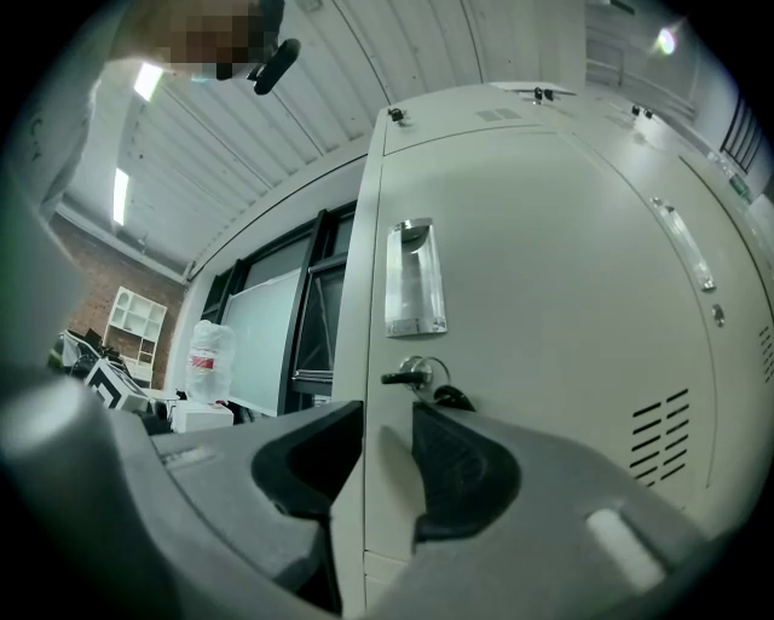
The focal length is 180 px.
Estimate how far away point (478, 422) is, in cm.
7.2
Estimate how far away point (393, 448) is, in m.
0.099
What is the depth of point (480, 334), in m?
0.103
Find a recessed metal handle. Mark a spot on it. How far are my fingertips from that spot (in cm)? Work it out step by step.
Where the fingertips would meet: pixel (376, 397), depth ≈ 10.7 cm
Recessed metal handle: pixel (411, 280), depth ≈ 13.8 cm
Ahead = object depth - fingertip depth = 13.8 - 10.7 = 3.1 cm
Right of the fingertips ≈ 2.5 cm
Down from the fingertips ≈ -7.7 cm
Total distance = sqrt(ahead^2 + right^2 + down^2) = sqrt(3.1^2 + 2.5^2 + (-7.7)^2) = 8.7 cm
